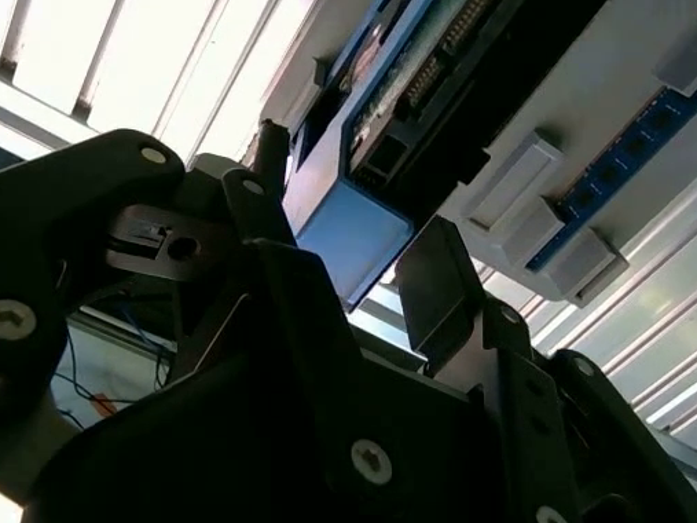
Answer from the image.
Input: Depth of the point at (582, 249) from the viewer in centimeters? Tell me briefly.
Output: The z-distance from the camera to the point at (582, 249) is 29.8 centimetres.
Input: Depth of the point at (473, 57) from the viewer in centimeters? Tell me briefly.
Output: The z-distance from the camera to the point at (473, 57) is 10.9 centimetres.
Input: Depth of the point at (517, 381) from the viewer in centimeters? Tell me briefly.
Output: The z-distance from the camera to the point at (517, 381) is 9.3 centimetres.
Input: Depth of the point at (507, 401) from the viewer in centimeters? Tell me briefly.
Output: The z-distance from the camera to the point at (507, 401) is 8.8 centimetres.
